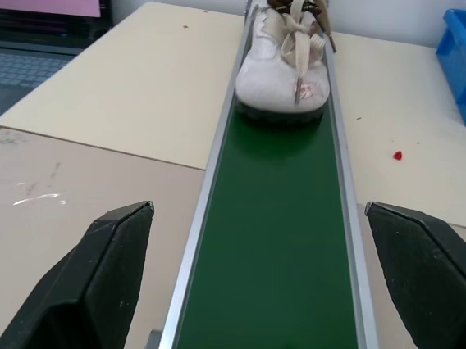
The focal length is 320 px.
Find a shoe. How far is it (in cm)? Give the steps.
Position in the image: (282, 83)
Endpoints: (245, 60), (322, 61)
Size in pixels = sqrt((322 - 245)**2 + (61 - 60)**2) = 77 px
True size ~ 5.9 cm
Depth = focal length * true size / size in pixels = 320 * 5.9 / 77 = 24.5 cm
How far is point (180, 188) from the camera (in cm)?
28.8
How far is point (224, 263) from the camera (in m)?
0.158
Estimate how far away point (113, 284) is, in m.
0.070
